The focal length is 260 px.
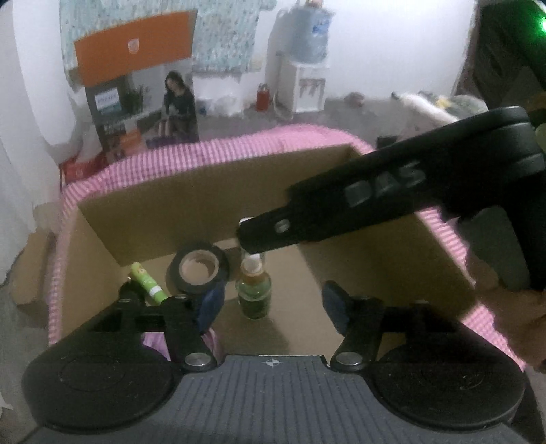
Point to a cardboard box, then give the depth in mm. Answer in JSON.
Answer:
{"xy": [191, 202], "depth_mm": 261}

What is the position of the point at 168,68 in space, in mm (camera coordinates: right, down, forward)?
(-404, -607, 791)

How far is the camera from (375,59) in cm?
165.8

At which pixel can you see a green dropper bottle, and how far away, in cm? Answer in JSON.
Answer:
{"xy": [254, 294], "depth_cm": 20.6}

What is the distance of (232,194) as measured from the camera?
10.83 inches

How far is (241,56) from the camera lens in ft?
4.601

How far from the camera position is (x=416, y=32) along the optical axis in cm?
150.0

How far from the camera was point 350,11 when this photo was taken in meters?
1.285

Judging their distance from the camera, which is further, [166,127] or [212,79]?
[212,79]

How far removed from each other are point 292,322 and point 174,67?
97.9 cm

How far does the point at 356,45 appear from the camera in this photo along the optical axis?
60.14 inches

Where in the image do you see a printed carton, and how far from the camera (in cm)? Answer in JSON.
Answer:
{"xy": [147, 106], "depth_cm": 86.0}

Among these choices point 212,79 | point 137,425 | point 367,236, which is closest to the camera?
point 137,425

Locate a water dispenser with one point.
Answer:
(307, 68)

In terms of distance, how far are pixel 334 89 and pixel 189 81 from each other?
4.307 ft

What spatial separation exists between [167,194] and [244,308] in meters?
0.135

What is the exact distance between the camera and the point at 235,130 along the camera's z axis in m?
1.413

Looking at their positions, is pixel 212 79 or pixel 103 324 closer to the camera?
pixel 103 324

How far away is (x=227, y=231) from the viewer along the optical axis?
31.1cm

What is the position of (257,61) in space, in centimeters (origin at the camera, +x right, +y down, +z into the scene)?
(-11.8, -111.2, 147.3)

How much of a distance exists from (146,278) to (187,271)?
49mm
